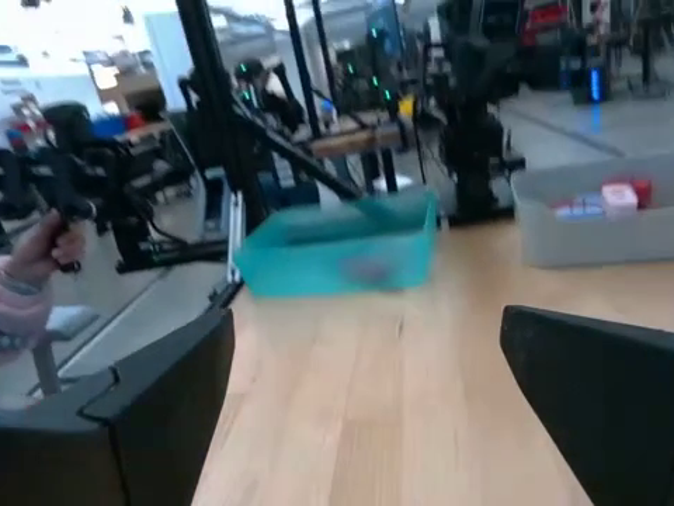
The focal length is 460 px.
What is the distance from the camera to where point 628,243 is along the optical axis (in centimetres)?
47.5

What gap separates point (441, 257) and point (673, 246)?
246 mm

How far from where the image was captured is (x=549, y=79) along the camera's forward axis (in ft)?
1.585

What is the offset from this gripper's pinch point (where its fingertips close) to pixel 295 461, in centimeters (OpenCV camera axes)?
(-3.9, 13.1, 21.7)

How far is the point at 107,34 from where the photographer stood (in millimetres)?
3479

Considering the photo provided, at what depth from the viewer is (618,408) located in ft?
0.235

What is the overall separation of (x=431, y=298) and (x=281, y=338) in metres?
0.170

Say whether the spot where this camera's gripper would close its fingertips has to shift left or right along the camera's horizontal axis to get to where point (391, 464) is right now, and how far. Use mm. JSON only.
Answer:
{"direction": "right", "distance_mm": 27}

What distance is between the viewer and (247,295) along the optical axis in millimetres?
623

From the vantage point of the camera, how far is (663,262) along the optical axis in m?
0.472

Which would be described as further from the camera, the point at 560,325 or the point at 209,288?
the point at 209,288

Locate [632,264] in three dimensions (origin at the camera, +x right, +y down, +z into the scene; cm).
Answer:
(31.1, 1.3, 48.0)

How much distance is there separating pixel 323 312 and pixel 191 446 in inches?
17.73

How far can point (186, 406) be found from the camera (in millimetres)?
80

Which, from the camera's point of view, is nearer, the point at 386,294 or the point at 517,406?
the point at 517,406

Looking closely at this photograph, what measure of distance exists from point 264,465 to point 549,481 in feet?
0.620

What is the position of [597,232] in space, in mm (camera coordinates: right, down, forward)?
(273, -21, 479)

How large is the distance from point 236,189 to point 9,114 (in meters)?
3.426

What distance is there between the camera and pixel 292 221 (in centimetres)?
74.3

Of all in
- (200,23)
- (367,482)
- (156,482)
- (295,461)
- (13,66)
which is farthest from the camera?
(13,66)

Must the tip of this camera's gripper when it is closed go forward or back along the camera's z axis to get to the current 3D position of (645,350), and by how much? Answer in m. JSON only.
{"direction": "back", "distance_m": 0.037}

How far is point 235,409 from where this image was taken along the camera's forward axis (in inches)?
15.67

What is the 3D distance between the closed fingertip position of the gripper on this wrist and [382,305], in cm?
41.0

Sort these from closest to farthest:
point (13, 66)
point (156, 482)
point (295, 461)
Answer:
point (156, 482) < point (295, 461) < point (13, 66)

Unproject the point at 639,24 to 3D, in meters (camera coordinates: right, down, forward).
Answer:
(3.119, -2.352, 4.684)

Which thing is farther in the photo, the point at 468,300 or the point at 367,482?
the point at 468,300

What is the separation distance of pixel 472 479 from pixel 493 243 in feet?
1.241
